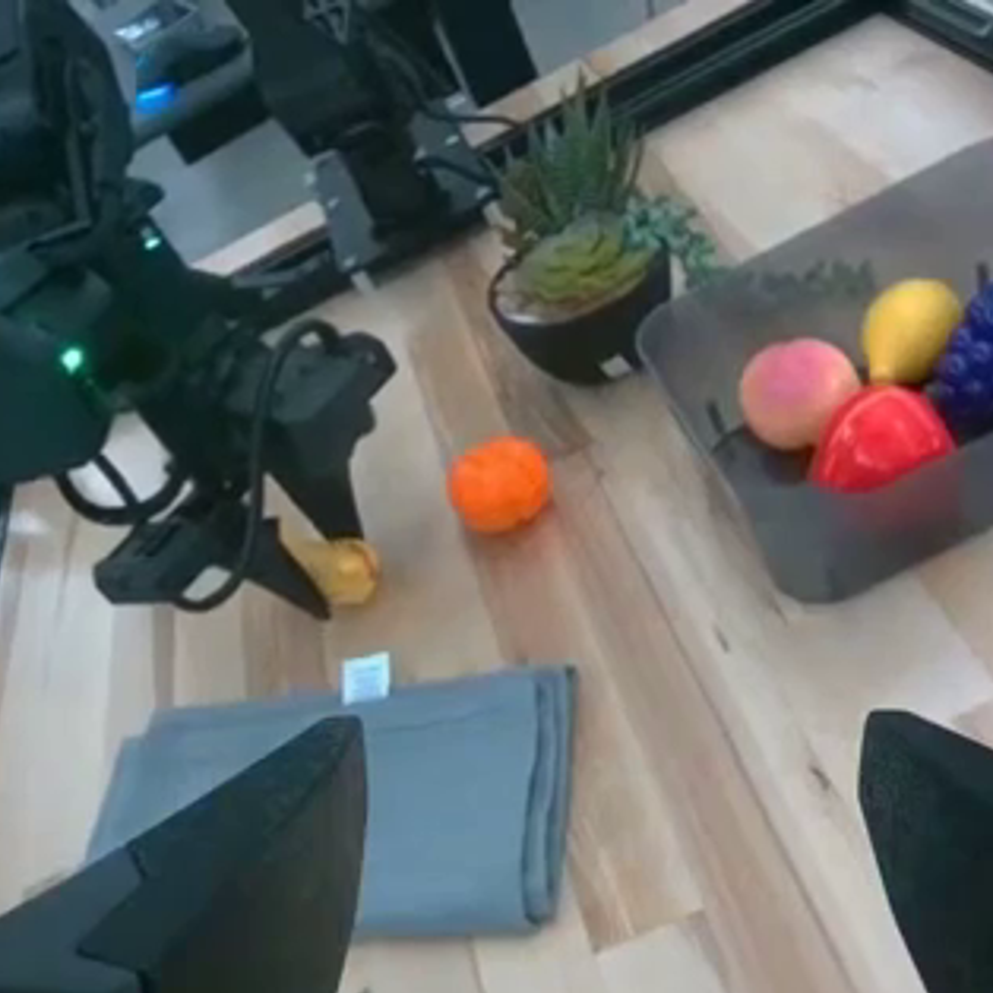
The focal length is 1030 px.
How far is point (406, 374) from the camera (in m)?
0.66
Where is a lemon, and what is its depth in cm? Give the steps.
Pixel: (912, 314)
Endpoints: (868, 310), (940, 350)
Apparent size = √((940 − 868)² + (350 − 310)²) = 82 px
True size ≈ 3.7 cm
Distance = focal length × true size / apparent size = 1030 × 3.7 / 82 = 46.5 cm
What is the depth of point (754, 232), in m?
0.62
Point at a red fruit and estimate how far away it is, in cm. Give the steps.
Pixel: (883, 431)
Endpoints: (812, 466), (935, 408)
Apparent size = √((935 − 812)² + (466 − 408)²) = 136 px
True size ≈ 5.2 cm
Distance = focal length × true size / apparent size = 1030 × 5.2 / 136 = 39.4 cm
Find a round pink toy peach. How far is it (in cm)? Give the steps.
Pixel: (801, 377)
Endpoints: (756, 432), (826, 346)
Apparent size = √((826 − 756)² + (432 − 346)²) = 111 px
True size ≈ 5.0 cm
Distance = focal length × true size / apparent size = 1030 × 5.0 / 111 = 46.4 cm
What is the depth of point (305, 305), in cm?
76.4
